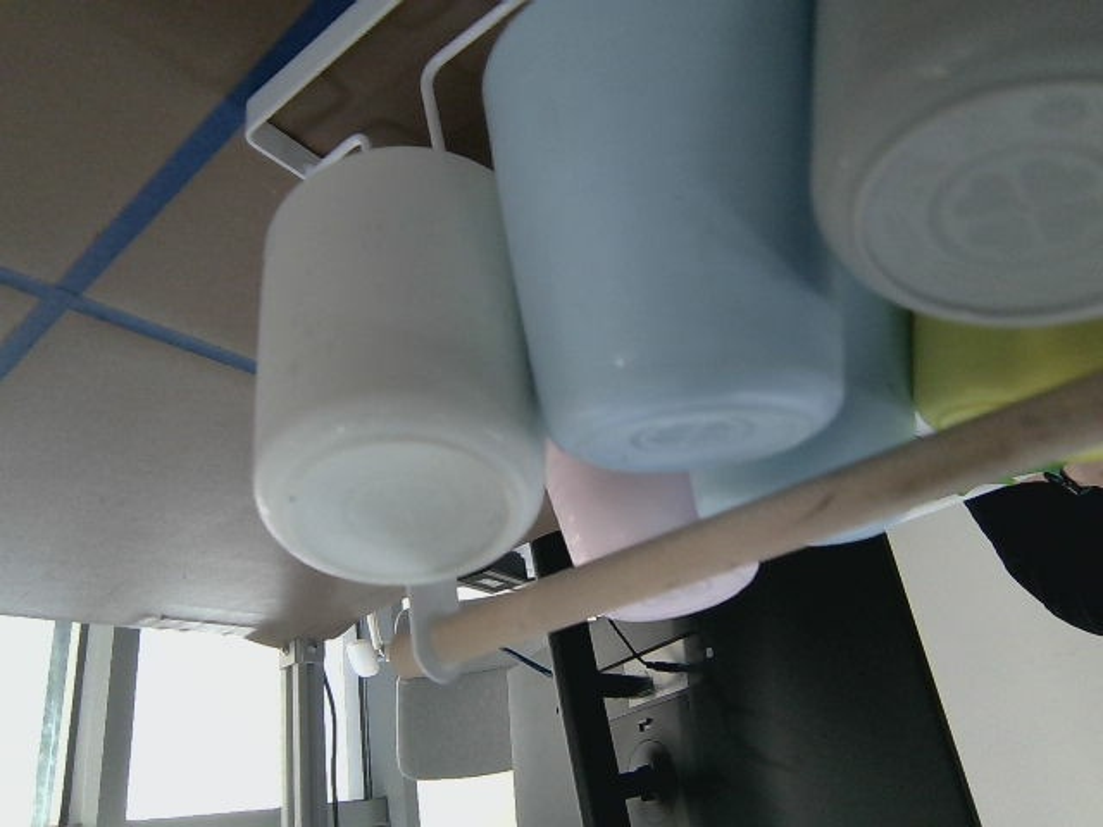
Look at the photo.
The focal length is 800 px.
- Measured side to side, is the white cup larger than 9 cm? Answer yes or no.
= No.
- How far into the scene is the white cup, counting from the camera? In cm, please. Number only.
= 14.1
- Next: overall length of the white cup. In cm, please. Number only.
= 9.5
